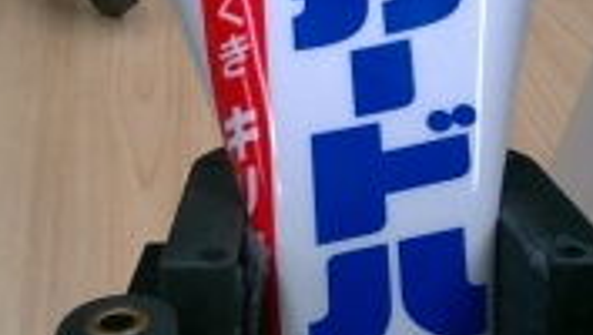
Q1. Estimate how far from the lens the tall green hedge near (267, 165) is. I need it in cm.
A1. I can't see the tall green hedge here.

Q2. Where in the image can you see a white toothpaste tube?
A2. (376, 132)

